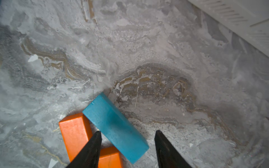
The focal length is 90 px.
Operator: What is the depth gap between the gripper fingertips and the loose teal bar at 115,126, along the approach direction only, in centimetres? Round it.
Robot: About 2 centimetres, forward only.
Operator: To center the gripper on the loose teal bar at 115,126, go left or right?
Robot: The answer is left.
